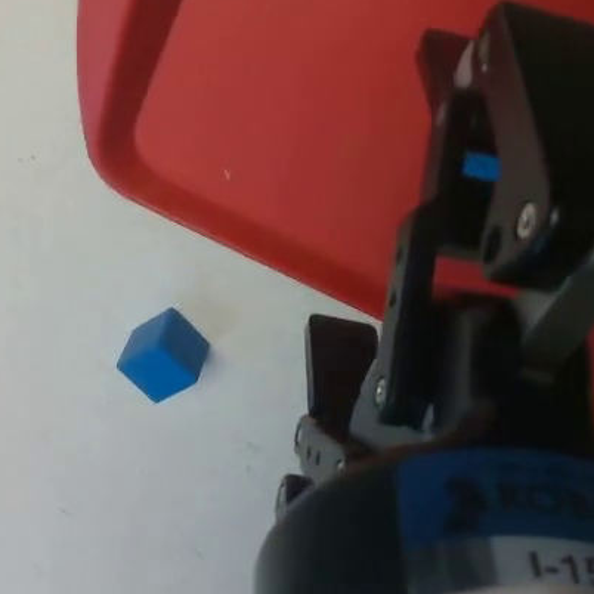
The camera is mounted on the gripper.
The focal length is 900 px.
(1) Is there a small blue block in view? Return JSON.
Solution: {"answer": true}
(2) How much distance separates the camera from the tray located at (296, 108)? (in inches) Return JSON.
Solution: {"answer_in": 14.4}
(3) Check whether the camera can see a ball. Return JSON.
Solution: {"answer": false}
